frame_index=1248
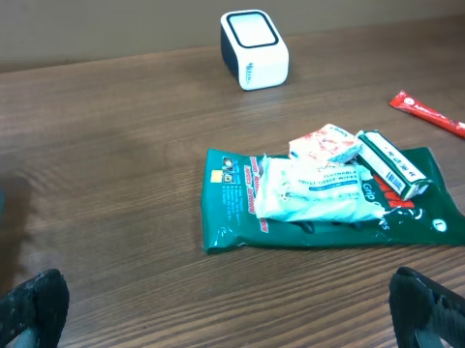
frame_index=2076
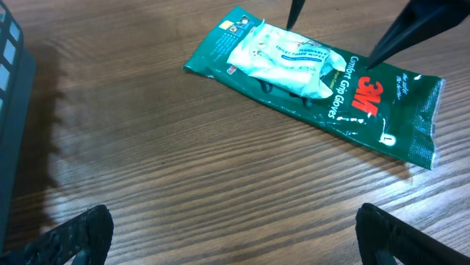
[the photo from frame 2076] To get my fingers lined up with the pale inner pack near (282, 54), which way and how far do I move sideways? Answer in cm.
5.5 right
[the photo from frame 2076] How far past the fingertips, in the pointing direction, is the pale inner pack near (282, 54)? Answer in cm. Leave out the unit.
21.7
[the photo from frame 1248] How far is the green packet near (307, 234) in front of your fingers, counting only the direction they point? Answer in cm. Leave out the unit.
18.6
